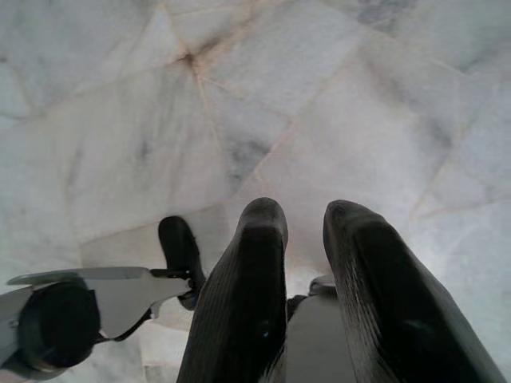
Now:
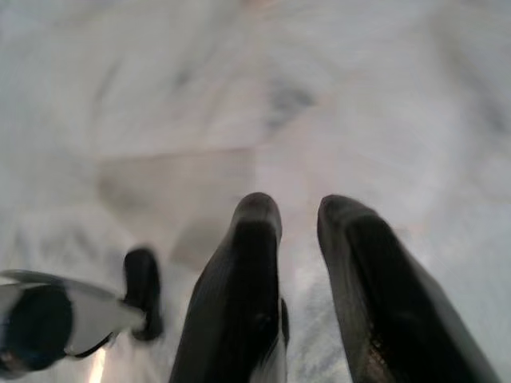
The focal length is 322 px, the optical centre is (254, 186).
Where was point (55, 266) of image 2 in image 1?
hidden
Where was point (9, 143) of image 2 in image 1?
out of view
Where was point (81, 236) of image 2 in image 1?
hidden
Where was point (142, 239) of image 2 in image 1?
hidden
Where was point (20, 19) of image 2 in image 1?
out of view
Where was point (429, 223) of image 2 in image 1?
hidden
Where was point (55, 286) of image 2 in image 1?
on the gripper
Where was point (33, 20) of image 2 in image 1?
out of view
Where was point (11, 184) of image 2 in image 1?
out of view
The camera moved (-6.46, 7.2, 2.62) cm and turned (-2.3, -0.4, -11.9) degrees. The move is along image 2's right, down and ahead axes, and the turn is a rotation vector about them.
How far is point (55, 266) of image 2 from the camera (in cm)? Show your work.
Same point in image 1: hidden, so can't triangulate
Estimated depth ≈ 74.9 cm
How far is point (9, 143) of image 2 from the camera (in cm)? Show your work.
Same point in image 1: out of view, so can't triangulate
Estimated depth ≈ 79.6 cm
